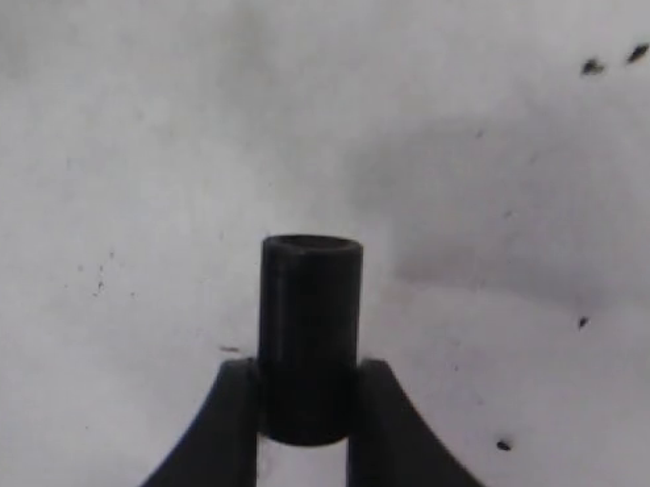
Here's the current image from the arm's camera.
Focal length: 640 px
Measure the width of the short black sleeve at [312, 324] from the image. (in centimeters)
Something like 1.7cm.
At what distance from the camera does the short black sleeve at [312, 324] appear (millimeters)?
108mm.
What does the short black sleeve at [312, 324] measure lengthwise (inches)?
I'd put the short black sleeve at [312, 324] at 1.4in.
